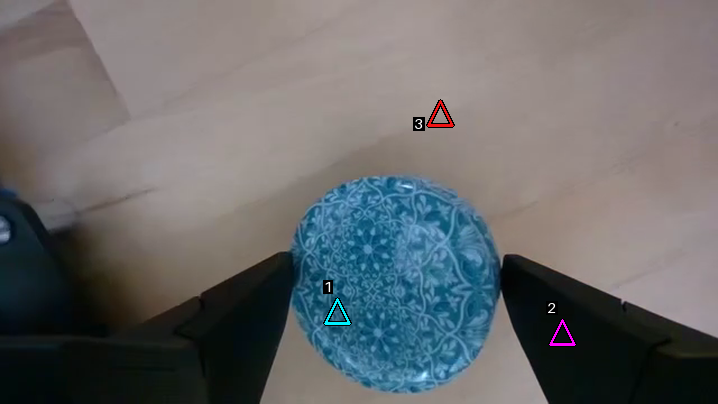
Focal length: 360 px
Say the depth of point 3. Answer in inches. Around 5.3 in.
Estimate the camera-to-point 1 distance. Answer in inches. Around 4.2 in.
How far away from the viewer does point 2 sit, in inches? Around 3.1 in.
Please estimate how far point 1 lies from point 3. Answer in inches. Around 3.1 in.
